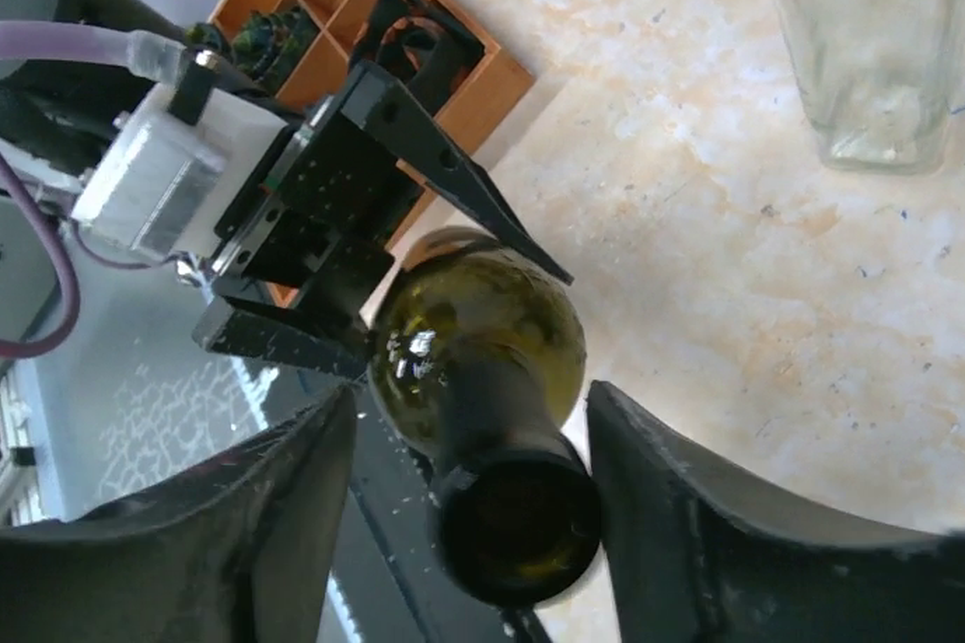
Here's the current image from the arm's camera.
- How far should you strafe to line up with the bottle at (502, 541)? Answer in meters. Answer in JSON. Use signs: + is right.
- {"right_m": 0.006}
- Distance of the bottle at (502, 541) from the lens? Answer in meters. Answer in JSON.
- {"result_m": 0.103}
